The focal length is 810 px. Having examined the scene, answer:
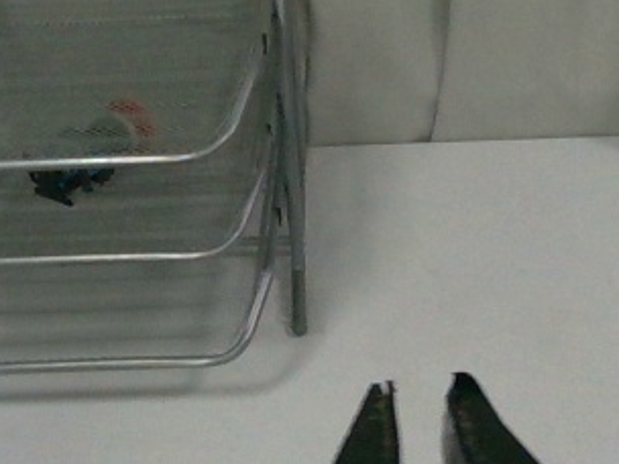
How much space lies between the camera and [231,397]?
488mm

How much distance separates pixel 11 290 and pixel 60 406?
0.443ft

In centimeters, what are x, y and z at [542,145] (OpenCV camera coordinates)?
(21.8, -8.1, 75.3)

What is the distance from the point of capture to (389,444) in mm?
86

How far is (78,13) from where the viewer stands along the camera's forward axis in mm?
668

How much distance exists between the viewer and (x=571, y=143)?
75.5 centimetres

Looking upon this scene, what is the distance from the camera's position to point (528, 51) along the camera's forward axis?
0.711 metres

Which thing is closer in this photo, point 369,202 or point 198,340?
point 198,340

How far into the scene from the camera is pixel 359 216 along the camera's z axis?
65.6 centimetres

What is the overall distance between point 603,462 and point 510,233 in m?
0.231

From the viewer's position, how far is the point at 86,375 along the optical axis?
50.8 centimetres

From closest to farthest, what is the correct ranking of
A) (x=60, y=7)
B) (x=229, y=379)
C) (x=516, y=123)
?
(x=229, y=379)
(x=60, y=7)
(x=516, y=123)

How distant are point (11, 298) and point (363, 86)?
352mm

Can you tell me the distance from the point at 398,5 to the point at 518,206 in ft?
0.651

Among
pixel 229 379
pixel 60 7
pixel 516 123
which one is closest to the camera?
pixel 229 379

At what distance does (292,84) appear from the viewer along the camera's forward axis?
0.510 metres

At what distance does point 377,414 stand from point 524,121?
69.9 cm

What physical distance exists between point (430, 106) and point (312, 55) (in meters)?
0.119

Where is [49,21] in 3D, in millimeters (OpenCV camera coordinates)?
(-219, -178, 681)

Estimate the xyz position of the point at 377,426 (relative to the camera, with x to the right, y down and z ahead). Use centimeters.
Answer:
(0.8, 2.1, 9.0)

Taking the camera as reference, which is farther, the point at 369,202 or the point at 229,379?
the point at 369,202

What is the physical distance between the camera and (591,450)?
44.5 centimetres
